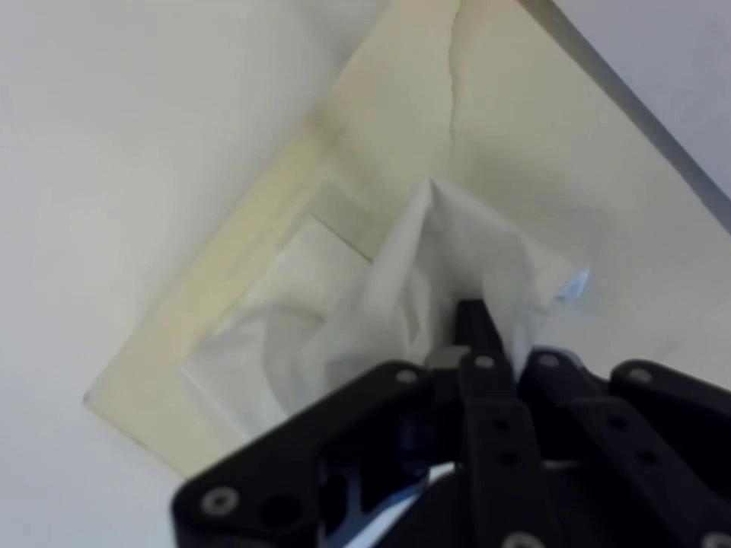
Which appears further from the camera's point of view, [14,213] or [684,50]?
[14,213]

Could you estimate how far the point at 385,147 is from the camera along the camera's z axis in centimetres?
16.8

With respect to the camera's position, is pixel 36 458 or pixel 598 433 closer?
pixel 598 433

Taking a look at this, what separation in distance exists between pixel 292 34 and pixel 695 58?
118mm

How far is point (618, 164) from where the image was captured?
0.164 meters

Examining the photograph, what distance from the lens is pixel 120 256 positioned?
183 mm

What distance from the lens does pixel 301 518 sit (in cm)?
8.6

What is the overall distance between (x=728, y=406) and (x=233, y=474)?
0.094 meters

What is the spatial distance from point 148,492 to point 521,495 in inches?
6.12

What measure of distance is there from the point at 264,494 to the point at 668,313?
13.9cm

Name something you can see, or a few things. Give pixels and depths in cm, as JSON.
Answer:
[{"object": "napkin", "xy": [376, 326], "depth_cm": 16.2}]

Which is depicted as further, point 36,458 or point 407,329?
point 36,458

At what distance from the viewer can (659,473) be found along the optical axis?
0.083m

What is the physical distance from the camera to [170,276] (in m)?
0.181

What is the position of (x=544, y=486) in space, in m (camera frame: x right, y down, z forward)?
(0.026, 0.031, 0.080)

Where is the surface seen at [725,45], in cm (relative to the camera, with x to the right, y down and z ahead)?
(10.3, -6.6, 15.8)

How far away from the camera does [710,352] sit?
171 mm

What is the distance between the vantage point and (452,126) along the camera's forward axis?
166 millimetres
